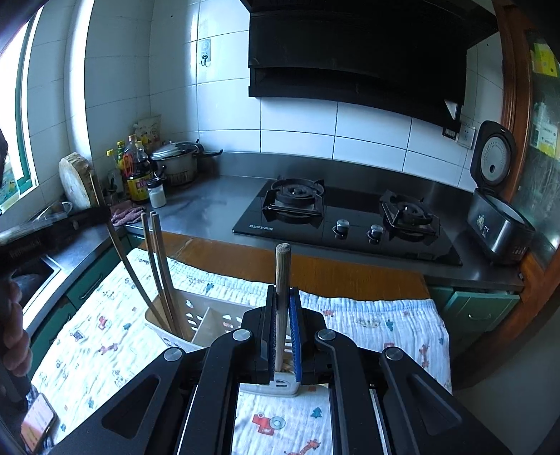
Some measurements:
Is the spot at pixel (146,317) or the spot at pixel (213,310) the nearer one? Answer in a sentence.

It's the spot at pixel (146,317).

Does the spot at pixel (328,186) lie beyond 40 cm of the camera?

Yes

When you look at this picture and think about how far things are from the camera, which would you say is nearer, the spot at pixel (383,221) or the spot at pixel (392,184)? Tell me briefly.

The spot at pixel (383,221), by the look of it.

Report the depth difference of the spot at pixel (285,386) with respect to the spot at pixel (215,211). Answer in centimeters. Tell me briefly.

Just about -51.6 cm.

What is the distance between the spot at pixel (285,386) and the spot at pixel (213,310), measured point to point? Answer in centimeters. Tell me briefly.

13.6 cm

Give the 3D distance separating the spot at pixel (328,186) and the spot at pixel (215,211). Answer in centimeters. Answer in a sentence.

I get 50.3 cm.

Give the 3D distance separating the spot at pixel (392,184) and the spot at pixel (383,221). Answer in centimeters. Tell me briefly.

Around 27.4 cm.

